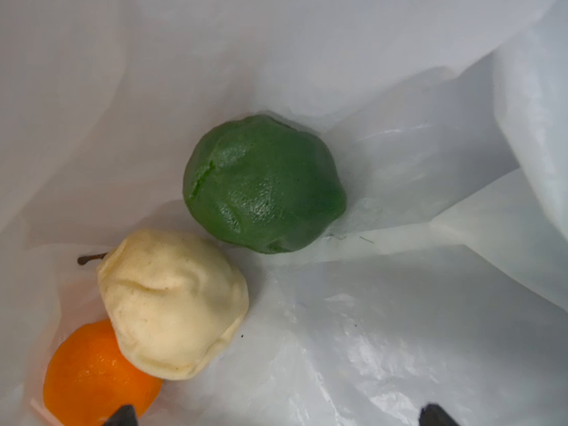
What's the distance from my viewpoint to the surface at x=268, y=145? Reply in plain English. 15 cm.
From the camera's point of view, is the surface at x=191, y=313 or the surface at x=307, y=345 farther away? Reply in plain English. It would be the surface at x=307, y=345.
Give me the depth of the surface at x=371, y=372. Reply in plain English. Around 18 cm.
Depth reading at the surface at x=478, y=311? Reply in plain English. 17 cm.
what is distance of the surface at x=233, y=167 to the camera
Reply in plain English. 16 cm from the camera.
